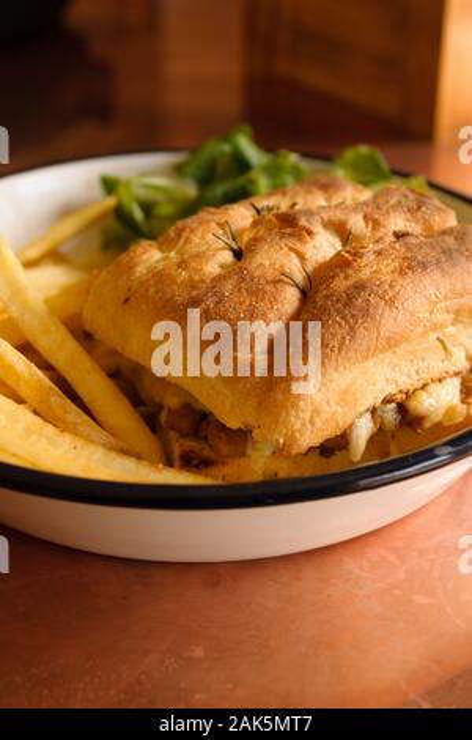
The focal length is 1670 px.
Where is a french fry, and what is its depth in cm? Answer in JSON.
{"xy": [66, 229], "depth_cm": 74.3}
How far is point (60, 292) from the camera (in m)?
0.683
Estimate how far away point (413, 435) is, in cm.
61.3
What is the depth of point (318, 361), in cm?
59.2
